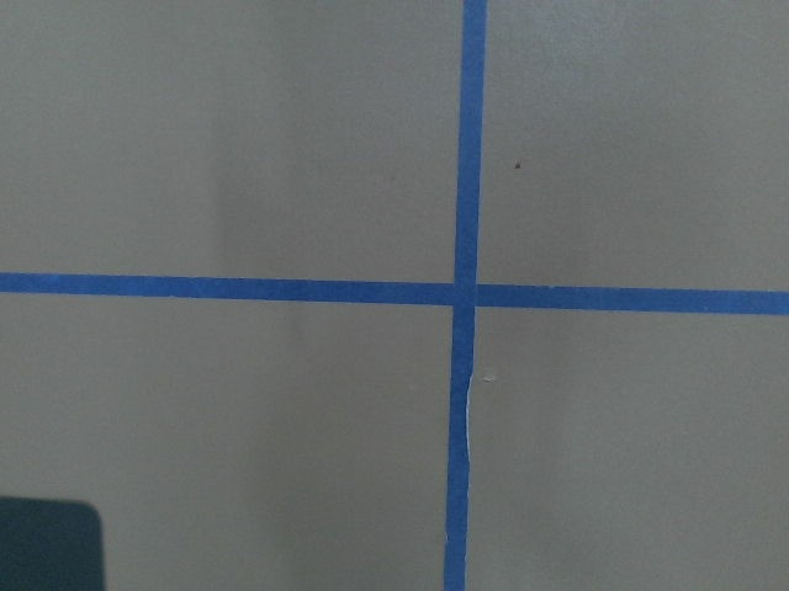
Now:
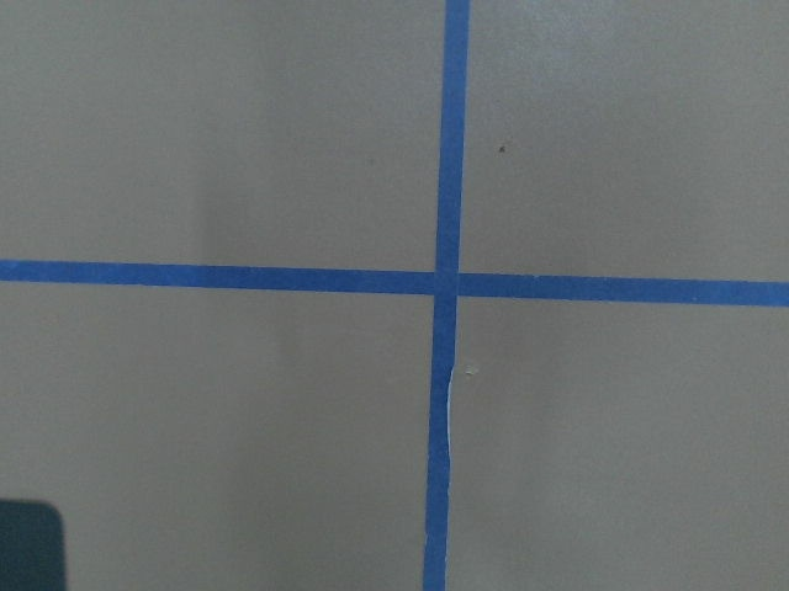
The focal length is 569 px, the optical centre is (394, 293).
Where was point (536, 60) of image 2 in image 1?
[551, 80]
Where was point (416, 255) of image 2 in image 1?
[435, 267]
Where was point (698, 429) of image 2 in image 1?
[709, 434]
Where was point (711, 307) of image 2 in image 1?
[722, 316]
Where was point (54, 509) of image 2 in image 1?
[94, 508]
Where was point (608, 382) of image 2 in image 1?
[621, 389]
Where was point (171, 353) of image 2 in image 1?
[203, 362]
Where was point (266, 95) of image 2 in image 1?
[292, 116]
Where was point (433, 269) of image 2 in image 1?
[452, 280]
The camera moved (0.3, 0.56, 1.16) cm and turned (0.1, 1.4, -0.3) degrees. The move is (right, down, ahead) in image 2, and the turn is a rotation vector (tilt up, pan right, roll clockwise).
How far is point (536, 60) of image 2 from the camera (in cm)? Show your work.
Match in image 1: (551, 80)
Lens distortion: small
Without the rotation = (551, 80) rotated by (-0.1, -1.4, 0.3) degrees = (537, 83)
Parallax in y = 83 - 60 = 23 px
Pixels from centre = 83 - 293 = -210 px
Depth = (focal length * move down - pixels from centre * move ahead) / parallax = (569 * 0.56 - (-210) * 1.16) / 23 = (318.64 - (-243.6)) / 23 = 562.24 / 23 = 24.4 cm
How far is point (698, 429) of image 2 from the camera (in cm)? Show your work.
Match in image 1: (709, 434)
Lens distortion: small
Without the rotation = (709, 434) rotated by (-0.1, -1.4, 0.3) degrees = (690, 435)
Parallax in x = 690 - 698 = -8 px, too small to triangulate
Depth ≈ 24.4 cm
